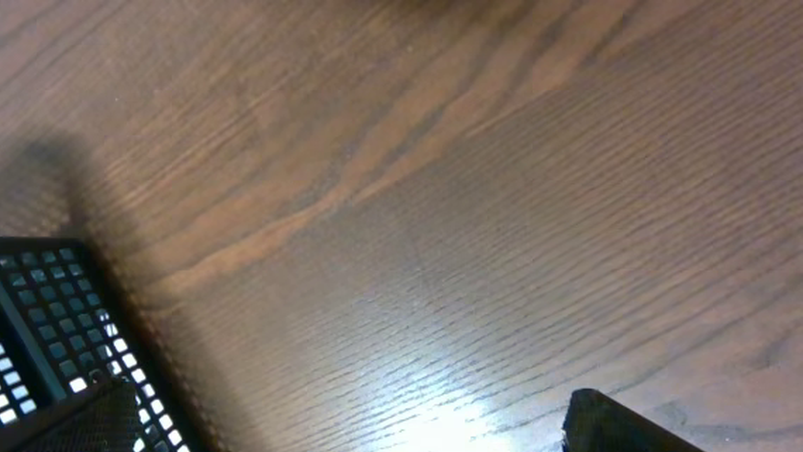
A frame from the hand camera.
Input: Am I, at my fingertips, closer than 42 cm to the basket at <16, 324>? Write 1 for yes and 0 for no.
Output: 1
